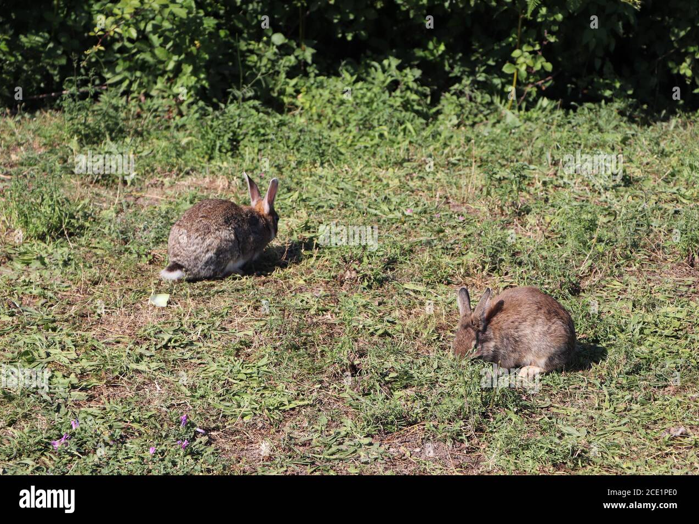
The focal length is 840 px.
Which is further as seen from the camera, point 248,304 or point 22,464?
point 248,304

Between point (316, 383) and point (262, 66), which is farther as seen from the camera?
point (262, 66)

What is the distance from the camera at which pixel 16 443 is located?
534 cm

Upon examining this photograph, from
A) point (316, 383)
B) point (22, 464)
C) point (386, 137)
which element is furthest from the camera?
point (386, 137)

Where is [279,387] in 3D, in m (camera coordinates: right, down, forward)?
(-0.50, 0.90, 6.09)

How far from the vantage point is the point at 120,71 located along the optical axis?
424 inches

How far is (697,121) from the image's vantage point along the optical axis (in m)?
10.8

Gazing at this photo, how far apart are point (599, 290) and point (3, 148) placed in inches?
272

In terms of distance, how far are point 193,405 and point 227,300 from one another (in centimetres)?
151

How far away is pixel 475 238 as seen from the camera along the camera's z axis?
8.06 m

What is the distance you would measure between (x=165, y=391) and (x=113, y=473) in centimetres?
98

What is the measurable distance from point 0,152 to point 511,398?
22.6ft

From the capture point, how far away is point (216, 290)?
7326 millimetres

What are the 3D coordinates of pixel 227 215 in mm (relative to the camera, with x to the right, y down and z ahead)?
(-1092, -416, 7565)

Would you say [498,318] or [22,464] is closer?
[22,464]

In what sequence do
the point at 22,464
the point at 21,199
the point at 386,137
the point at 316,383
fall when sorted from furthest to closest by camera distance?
the point at 386,137 → the point at 21,199 → the point at 316,383 → the point at 22,464

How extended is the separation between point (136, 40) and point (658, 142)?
21.9ft

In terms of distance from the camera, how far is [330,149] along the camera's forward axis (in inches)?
388

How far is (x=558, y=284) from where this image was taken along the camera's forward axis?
730cm

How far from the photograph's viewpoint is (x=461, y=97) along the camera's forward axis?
10.9 m

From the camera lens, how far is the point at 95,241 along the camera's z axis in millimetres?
8113

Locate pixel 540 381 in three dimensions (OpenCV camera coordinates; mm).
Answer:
(1410, 881, 6237)
